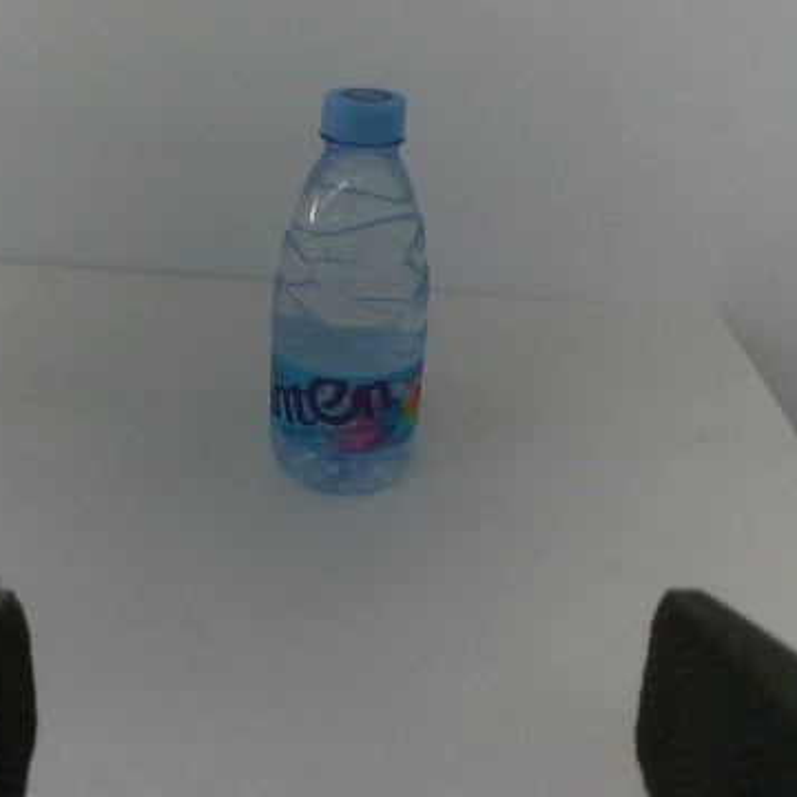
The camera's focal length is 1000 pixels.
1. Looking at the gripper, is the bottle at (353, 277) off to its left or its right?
right
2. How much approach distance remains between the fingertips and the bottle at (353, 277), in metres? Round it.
0.28
